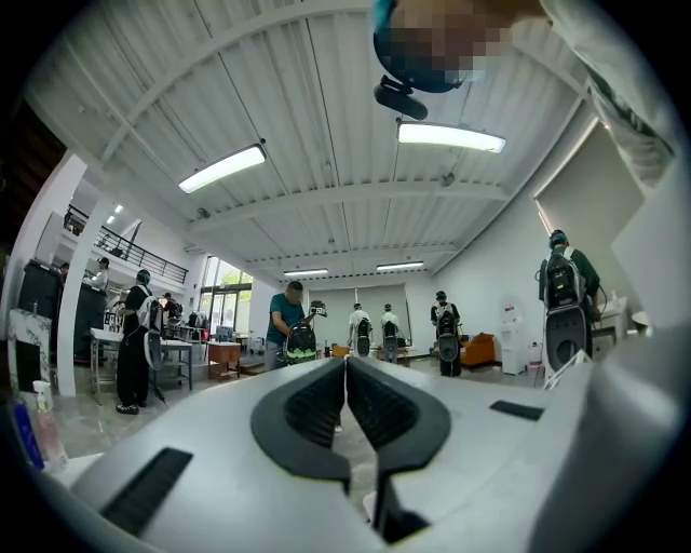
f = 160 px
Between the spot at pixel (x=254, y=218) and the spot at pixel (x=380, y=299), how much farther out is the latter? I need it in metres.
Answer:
2.72m
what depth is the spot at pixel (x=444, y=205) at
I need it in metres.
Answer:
2.36m
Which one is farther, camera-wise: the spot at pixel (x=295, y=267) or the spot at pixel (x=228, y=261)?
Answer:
The spot at pixel (x=295, y=267)
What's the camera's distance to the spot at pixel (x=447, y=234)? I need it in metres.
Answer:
3.23m
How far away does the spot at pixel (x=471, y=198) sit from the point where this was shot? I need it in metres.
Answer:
2.12m
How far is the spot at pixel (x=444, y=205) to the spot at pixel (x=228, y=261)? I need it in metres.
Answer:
4.71m
